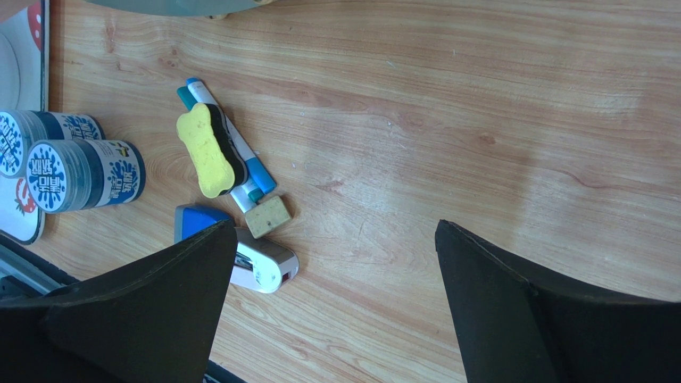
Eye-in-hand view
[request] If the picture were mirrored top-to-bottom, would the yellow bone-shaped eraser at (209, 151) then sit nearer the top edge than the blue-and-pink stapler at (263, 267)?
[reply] No.
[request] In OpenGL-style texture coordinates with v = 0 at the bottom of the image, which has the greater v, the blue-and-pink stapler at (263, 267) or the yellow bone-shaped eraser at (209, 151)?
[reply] The yellow bone-shaped eraser.
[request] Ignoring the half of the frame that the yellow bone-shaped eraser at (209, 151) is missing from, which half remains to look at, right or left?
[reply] Left.
